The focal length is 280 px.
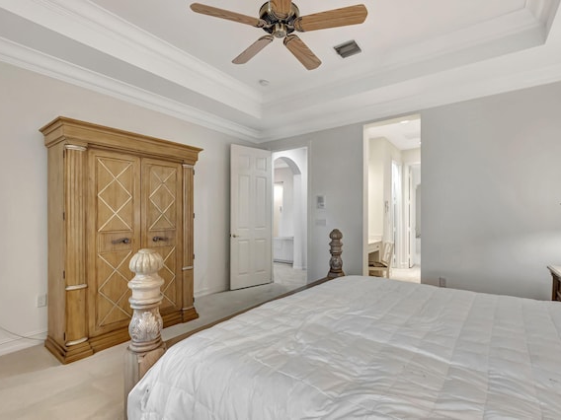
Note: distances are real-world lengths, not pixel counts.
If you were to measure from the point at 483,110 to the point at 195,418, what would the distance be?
3733 millimetres

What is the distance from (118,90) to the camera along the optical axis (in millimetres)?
3224

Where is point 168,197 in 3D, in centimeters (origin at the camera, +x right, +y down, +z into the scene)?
(-124, -14, 316)

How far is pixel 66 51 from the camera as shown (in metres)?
2.57

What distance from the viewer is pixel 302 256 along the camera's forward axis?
6.37 metres

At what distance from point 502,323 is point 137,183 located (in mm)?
3040

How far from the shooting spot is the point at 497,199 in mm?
2968

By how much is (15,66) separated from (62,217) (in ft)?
4.77

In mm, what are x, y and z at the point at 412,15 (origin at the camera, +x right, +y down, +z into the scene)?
(1166, -1721, 2477)

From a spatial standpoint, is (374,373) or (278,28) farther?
(278,28)

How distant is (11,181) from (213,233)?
7.66 feet

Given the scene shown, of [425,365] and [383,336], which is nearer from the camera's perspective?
[425,365]

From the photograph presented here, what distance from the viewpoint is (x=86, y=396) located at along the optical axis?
6.24 feet

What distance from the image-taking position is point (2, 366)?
2.29 meters

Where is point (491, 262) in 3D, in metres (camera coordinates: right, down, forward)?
(2.26, 0.57, 2.99)

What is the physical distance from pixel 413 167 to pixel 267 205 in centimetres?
427

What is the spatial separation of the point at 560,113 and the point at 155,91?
168 inches

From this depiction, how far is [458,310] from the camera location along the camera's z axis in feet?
4.93

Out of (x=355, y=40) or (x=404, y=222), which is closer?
(x=355, y=40)

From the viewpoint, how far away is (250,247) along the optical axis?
469 centimetres

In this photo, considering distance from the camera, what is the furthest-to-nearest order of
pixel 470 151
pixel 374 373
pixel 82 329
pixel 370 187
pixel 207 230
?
pixel 370 187 > pixel 207 230 > pixel 470 151 > pixel 82 329 > pixel 374 373

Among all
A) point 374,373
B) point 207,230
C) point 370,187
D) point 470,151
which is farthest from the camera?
point 370,187

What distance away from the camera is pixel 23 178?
2640 millimetres
